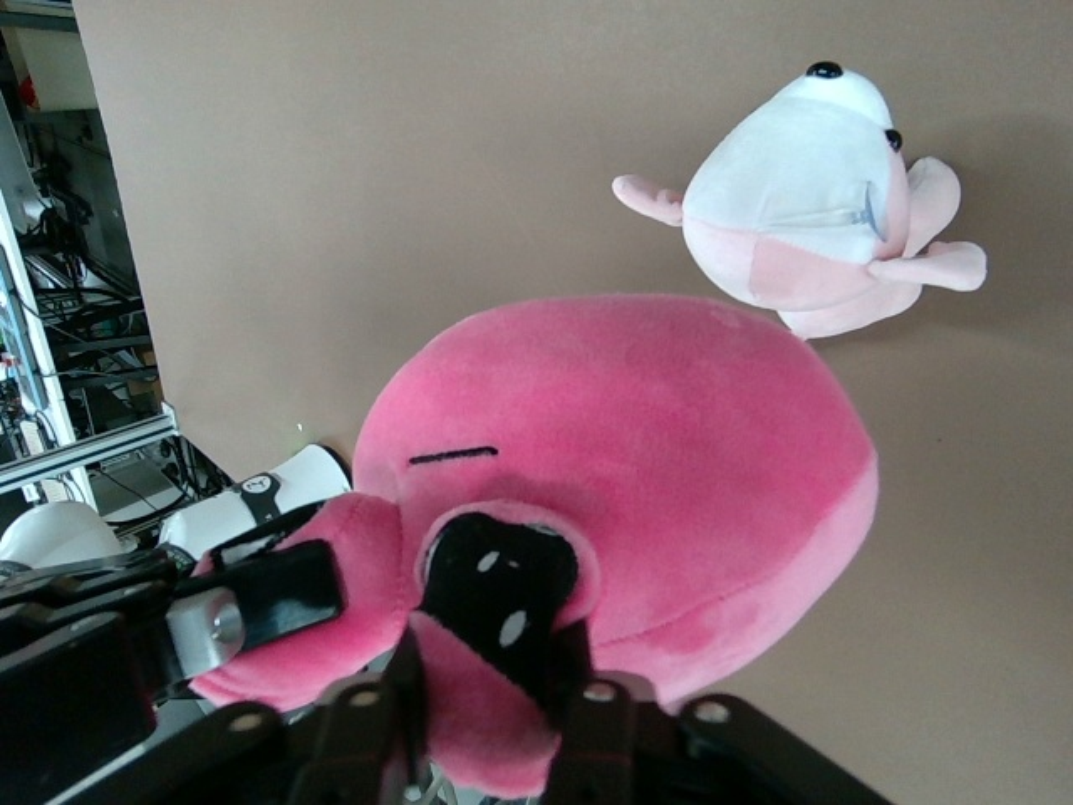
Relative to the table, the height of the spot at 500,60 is 0.0 cm.
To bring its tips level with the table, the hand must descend 37.0 cm.
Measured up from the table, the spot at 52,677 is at 44.8 cm.
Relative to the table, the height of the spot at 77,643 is 44.1 cm.
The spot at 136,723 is 43.7 cm above the table.
